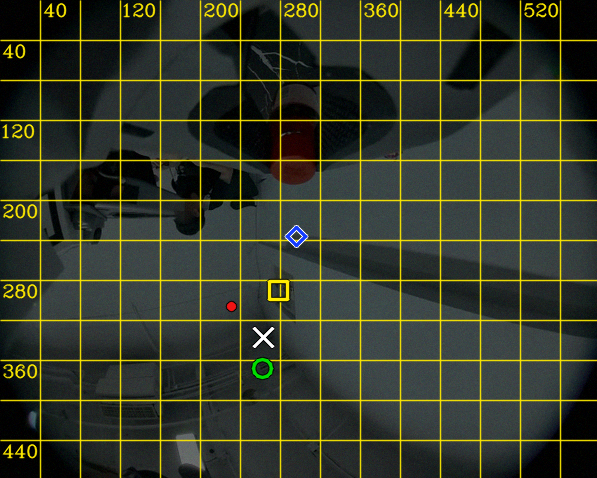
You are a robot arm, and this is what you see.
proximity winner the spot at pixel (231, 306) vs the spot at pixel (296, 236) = the spot at pixel (296, 236)
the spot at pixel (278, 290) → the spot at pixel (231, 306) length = 0.87 m
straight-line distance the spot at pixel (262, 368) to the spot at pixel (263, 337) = 0.57 m
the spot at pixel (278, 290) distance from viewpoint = 1.69 m
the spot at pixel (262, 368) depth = 1.51 m
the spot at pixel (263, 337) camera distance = 2.06 m
